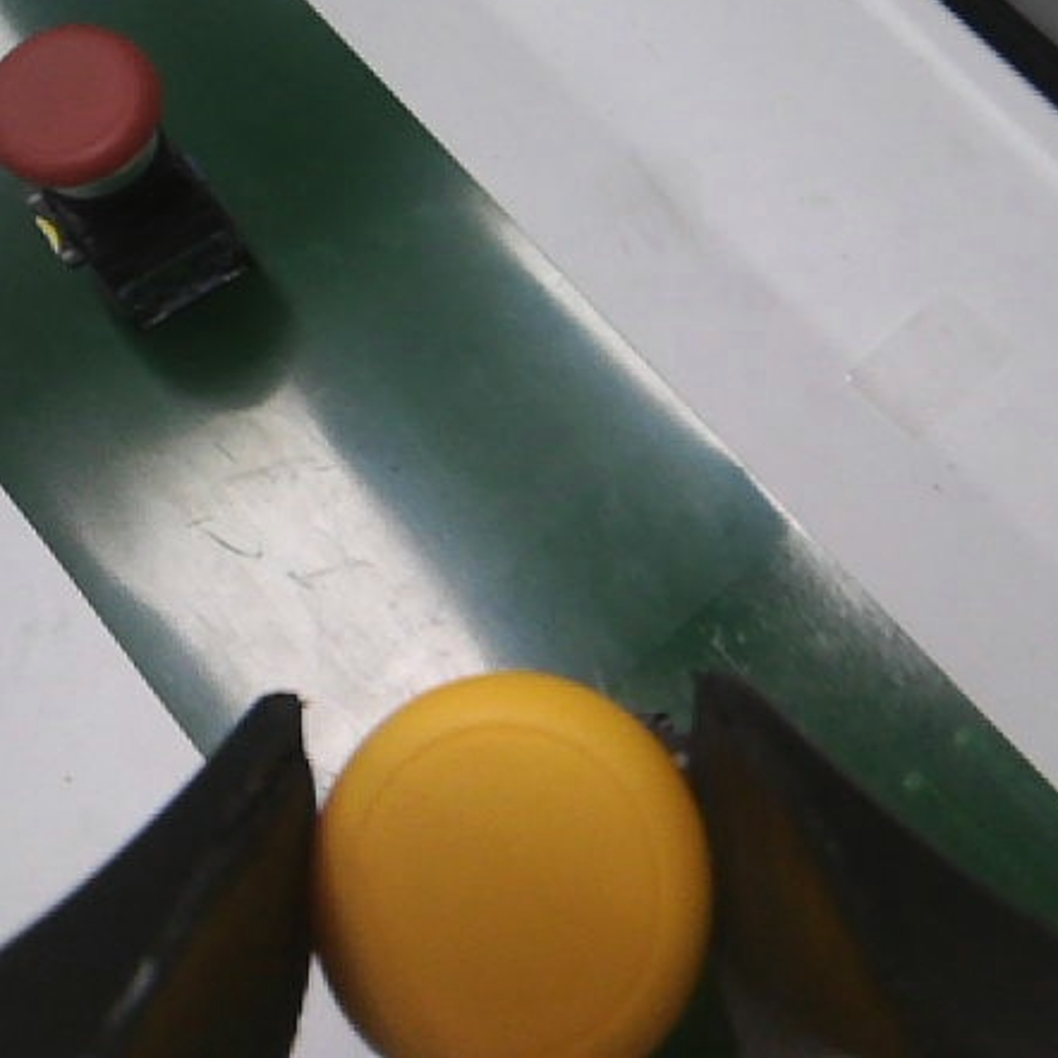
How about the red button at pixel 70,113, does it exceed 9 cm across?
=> nope
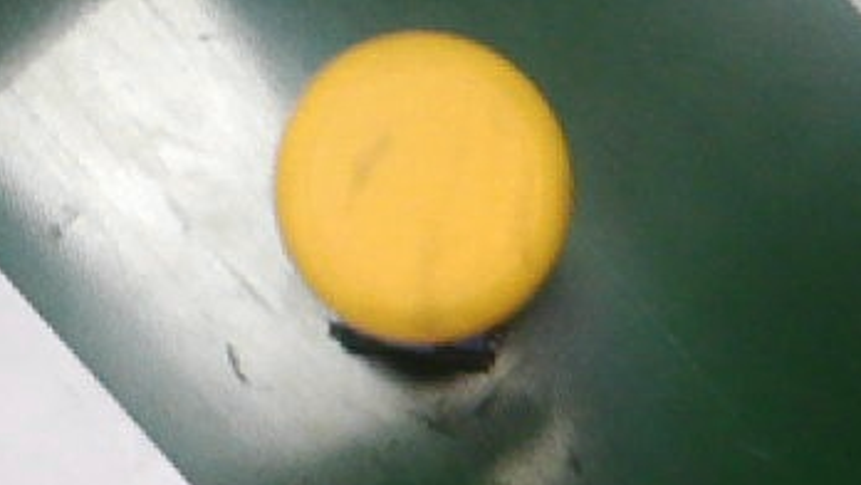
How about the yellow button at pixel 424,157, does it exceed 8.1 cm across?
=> nope
